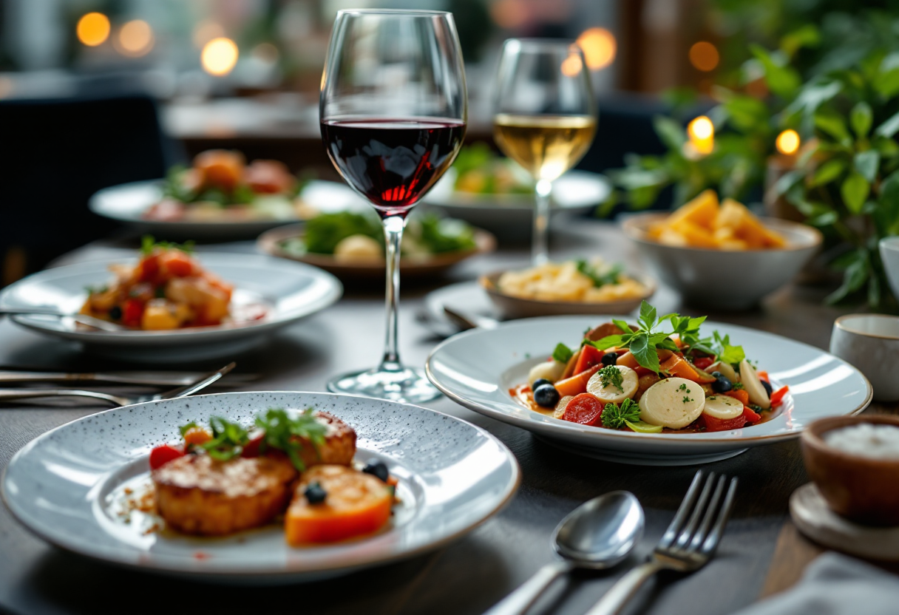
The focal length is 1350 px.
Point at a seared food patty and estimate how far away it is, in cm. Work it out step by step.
Position in the image: (242, 484)
Opposite edges: (159, 512), (355, 444)
Apparent size = √((355 − 159)² + (512 − 444)²) = 207 px
True size ≈ 9.9 cm
Depth = focal length × true size ÷ apparent size = 1350 × 9.9 ÷ 207 = 64.6 cm
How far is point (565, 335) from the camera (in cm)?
92.1
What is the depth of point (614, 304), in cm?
100.0
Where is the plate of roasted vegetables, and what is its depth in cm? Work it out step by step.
Position in the image: (645, 384)
Opposite edges: (429, 373), (869, 398)
Apparent size = √((869 − 429)² + (398 − 373)²) = 441 px
True size ≈ 25.8 cm
Depth = focal length × true size ÷ apparent size = 1350 × 25.8 ÷ 441 = 79.0 cm
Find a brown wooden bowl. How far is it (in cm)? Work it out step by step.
Position in the image: (371, 267)
Opposite edges: (260, 249), (492, 250)
Apparent size = √((492 − 260)² + (250 − 249)²) = 232 px
True size ≈ 20.6 cm
Depth = focal length × true size ÷ apparent size = 1350 × 20.6 ÷ 232 = 119.9 cm
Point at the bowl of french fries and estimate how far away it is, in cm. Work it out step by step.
Position in the image: (721, 250)
Opposite edges: (625, 233), (809, 259)
Apparent size = √((809 − 625)² + (259 − 233)²) = 186 px
True size ≈ 15.1 cm
Depth = focal length × true size ÷ apparent size = 1350 × 15.1 ÷ 186 = 109.6 cm
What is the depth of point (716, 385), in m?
0.782
